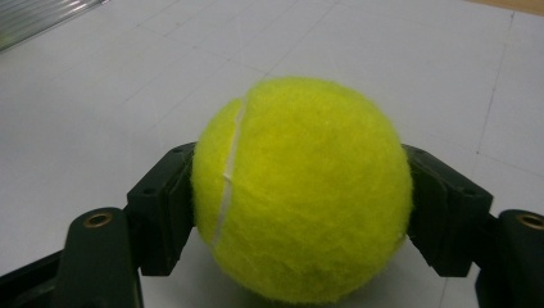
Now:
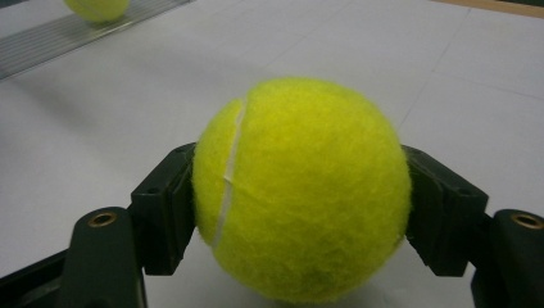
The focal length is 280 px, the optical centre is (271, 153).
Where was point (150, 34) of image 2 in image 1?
[28, 68]
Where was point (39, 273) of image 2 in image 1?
on the gripper
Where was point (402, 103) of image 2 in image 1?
hidden
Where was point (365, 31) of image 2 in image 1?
[361, 60]
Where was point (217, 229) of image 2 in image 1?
on the gripper
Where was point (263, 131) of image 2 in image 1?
moved
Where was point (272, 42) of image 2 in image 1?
[217, 87]
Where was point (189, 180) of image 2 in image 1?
on the gripper
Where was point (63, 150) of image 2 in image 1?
out of view
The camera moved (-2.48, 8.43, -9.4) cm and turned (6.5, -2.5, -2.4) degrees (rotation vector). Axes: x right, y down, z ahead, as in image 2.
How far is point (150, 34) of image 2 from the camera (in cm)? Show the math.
Same point in image 1: (28, 68)
Lens distortion: small
Without the rotation = (28, 68) rotated by (-6.5, 2.5, 2.4) degrees = (58, 95)
Shift in x = 58 − 150 = -92 px
Pixels from centre = 58 − 271 = -213 px
Depth = (focal length × move right − pixels from centre × move ahead) ÷ shift = (280 × (-2.48) − (-213) × (-9.4)) ÷ (-92) = (-694.4 − 2002.2) ÷ (-92) = -2696.6 ÷ (-92) = 29.3 cm
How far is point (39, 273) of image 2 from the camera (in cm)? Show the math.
Same point in image 1: it moves with the camera, so can't triangulate
Estimated depth ≈ 5.6 cm
